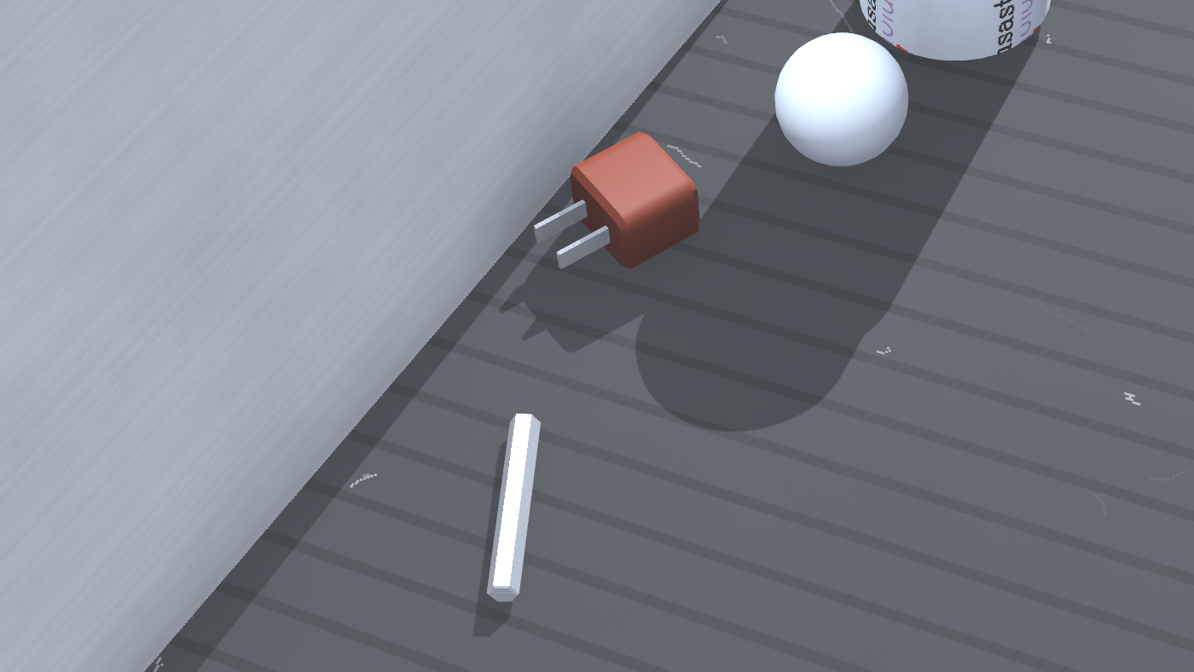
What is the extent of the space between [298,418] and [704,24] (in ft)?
0.677

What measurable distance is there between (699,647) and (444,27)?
177mm

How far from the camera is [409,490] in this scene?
670 mm

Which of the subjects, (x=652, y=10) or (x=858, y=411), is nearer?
(x=858, y=411)

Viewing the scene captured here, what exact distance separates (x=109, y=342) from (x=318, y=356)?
94 mm

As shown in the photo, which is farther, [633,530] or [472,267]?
[472,267]

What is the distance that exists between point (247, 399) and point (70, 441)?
0.228 ft

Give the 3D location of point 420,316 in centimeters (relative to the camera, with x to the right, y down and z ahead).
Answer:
(-5.1, -0.6, 69.3)

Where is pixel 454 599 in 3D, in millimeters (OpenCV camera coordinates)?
(-38, 71, 646)

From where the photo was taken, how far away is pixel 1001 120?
0.737 metres

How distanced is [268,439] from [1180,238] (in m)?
0.270

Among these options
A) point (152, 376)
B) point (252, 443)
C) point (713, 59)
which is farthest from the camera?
point (713, 59)

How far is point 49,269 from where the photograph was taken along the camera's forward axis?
1.762ft

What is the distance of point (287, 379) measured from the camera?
64.4cm

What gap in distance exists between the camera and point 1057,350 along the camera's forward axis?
68.0 cm

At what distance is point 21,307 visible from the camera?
0.534 metres

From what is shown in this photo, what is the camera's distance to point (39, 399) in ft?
1.815

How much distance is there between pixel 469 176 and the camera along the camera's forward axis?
68.5cm

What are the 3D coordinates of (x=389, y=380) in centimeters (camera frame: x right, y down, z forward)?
(-6.0, 1.3, 69.2)

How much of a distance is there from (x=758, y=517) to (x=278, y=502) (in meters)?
0.132

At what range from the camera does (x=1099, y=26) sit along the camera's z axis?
0.759 metres

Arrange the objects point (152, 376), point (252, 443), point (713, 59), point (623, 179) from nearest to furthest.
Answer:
point (152, 376) → point (252, 443) → point (623, 179) → point (713, 59)
